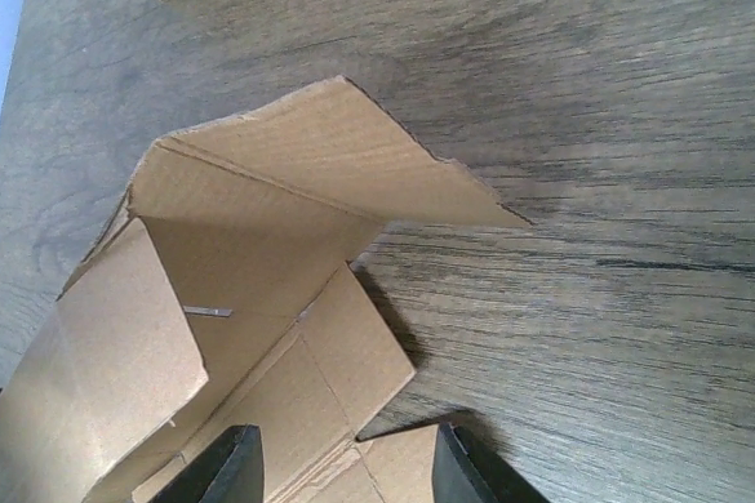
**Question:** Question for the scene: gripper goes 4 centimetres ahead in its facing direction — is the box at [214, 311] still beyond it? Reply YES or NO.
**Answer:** YES

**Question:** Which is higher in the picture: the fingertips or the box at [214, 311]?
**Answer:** the box at [214, 311]

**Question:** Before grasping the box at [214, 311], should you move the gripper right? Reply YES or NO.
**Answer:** NO

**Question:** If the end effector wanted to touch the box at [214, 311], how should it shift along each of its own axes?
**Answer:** left by 5.1 centimetres; down by 2.3 centimetres; forward by 9.6 centimetres

